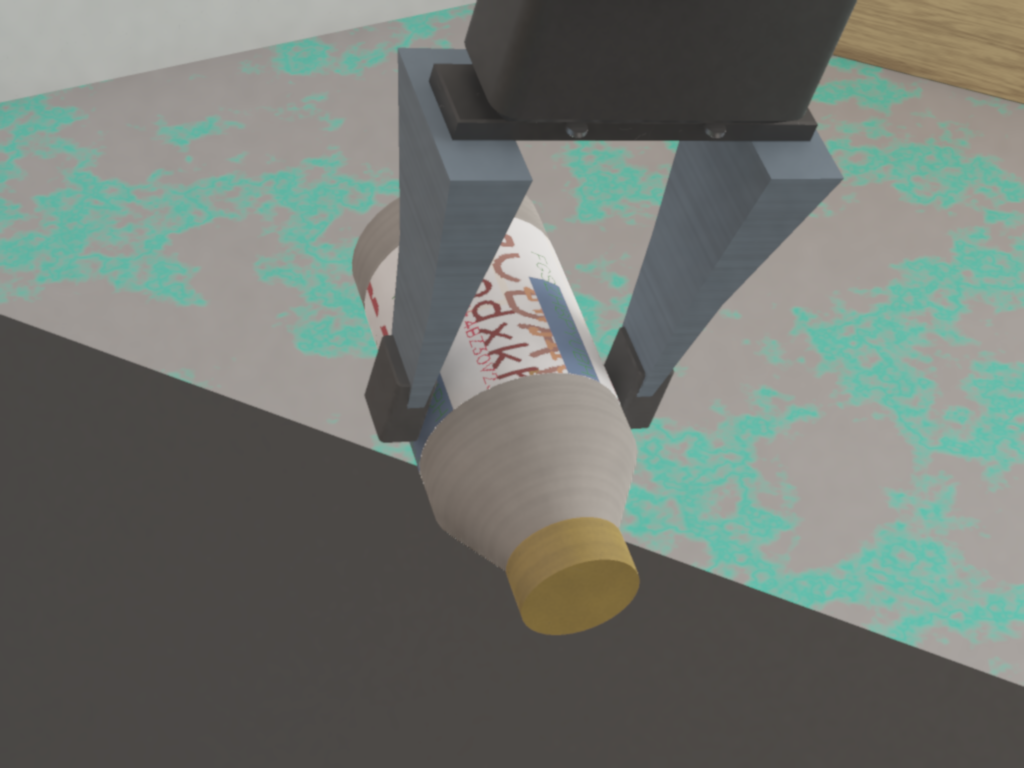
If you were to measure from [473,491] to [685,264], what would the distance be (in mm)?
76

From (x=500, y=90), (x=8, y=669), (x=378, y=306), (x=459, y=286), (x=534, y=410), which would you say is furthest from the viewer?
(x=8, y=669)

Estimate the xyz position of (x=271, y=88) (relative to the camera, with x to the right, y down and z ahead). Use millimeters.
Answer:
(-270, -332, 2333)

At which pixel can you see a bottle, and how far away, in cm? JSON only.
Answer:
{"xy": [522, 430], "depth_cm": 50.3}

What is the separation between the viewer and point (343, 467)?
2.882ft

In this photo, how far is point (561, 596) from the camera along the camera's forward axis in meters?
0.499

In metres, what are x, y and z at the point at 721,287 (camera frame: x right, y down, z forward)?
(0.051, -0.023, 0.502)

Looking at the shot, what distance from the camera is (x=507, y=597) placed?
2.684 feet

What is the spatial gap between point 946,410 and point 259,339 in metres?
0.645

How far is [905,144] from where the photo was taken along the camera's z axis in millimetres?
2241

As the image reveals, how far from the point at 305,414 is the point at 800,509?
45.5 cm

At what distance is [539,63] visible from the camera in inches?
16.90

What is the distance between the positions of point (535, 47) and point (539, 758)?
38.7 centimetres

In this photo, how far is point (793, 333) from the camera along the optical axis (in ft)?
6.502

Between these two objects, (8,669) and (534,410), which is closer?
(534,410)

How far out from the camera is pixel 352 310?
79.16 inches

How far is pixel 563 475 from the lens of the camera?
19.76 inches

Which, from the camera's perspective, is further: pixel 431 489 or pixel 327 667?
pixel 327 667
